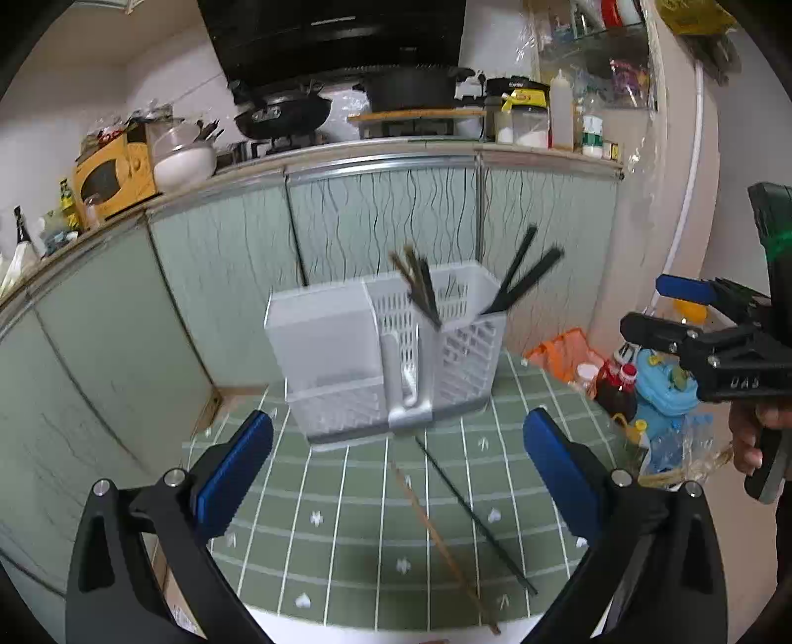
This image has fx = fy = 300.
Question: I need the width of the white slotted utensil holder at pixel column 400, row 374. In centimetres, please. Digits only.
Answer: 23.6

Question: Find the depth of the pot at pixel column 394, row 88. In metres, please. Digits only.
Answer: 0.683

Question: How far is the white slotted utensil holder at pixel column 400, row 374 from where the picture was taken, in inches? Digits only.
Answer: 12.4

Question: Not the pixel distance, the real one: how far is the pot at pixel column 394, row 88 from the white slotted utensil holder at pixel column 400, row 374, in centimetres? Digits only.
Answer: 83.9

